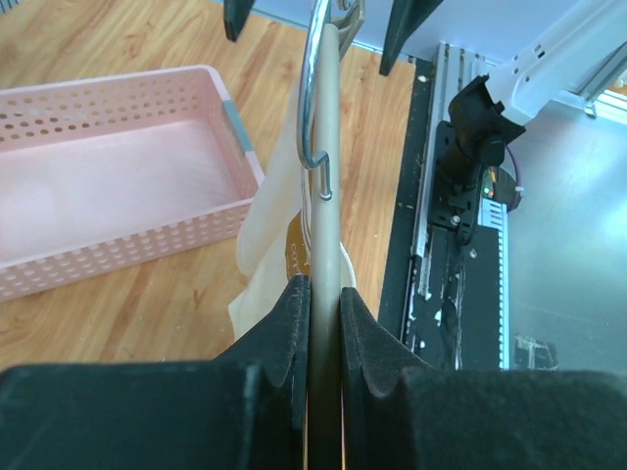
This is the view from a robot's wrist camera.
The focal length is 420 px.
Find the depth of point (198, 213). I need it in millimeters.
427

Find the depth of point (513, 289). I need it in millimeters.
540

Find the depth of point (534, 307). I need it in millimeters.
531

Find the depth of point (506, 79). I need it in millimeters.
475

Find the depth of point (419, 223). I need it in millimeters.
568

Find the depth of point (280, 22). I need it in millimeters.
730

